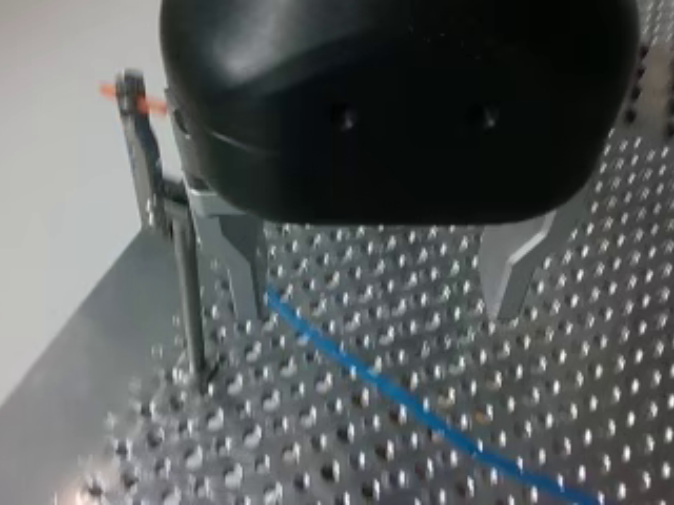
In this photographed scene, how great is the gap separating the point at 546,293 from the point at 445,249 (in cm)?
6.4

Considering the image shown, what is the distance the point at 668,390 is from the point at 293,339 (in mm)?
204

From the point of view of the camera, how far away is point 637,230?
0.416 m

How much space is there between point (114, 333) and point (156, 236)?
0.216 ft

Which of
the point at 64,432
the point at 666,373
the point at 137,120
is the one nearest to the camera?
the point at 137,120

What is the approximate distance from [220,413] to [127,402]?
0.044 meters

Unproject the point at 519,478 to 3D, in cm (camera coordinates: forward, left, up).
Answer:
(30.6, -8.7, -10.9)

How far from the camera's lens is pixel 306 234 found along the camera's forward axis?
1.247ft

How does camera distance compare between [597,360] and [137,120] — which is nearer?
[137,120]

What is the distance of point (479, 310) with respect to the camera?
1.194 ft

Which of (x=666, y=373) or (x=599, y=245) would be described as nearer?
(x=666, y=373)

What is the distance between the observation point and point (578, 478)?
0.310 m

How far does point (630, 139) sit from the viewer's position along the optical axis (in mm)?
468

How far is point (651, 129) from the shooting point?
47.9cm

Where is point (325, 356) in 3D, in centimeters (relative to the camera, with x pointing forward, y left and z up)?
(33.2, 0.6, -5.5)

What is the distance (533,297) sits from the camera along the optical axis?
0.373m

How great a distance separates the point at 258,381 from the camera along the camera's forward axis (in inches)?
12.57

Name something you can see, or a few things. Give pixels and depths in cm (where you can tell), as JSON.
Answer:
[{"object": "post", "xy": [159, 211], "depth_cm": 23.0}, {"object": "cable", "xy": [382, 388]}]
